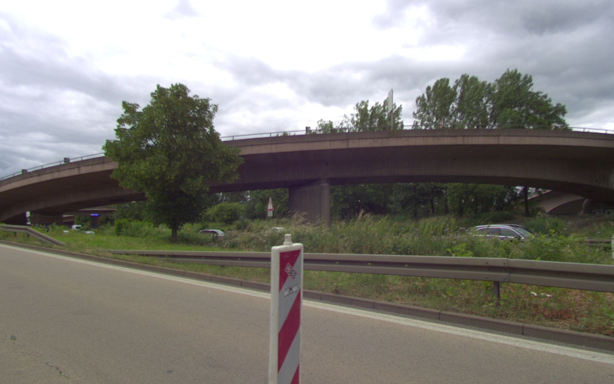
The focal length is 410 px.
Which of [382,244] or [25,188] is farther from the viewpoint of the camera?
[25,188]

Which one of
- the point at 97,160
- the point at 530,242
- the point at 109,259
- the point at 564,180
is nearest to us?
the point at 530,242

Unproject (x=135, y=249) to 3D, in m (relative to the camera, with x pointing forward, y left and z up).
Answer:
(13.78, 5.90, -1.93)

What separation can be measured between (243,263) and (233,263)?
27 centimetres

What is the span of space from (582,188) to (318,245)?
41585 millimetres

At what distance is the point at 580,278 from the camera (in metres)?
4.90

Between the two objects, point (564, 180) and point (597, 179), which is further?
point (597, 179)

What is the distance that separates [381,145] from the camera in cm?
3103

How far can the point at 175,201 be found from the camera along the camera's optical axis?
18674 millimetres

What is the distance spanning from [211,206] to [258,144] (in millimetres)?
11898

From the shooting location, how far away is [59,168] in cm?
3663

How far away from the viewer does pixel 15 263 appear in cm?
1155

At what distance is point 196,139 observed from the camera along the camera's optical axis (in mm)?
18348

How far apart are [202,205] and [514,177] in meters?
30.2

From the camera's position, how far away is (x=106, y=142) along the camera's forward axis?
742 inches

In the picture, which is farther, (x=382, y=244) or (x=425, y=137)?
(x=425, y=137)

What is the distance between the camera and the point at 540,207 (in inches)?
2235

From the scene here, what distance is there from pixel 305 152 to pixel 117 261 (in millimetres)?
21765

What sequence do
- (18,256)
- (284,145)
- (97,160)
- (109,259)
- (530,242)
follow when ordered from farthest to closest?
(97,160)
(284,145)
(18,256)
(109,259)
(530,242)

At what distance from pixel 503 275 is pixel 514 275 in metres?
0.13

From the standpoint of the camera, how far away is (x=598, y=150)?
38264 mm

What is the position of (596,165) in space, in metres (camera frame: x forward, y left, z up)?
(42.71, -29.64, 2.61)

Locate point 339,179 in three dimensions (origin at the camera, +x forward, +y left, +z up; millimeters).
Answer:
(35464, -2796, 1030)
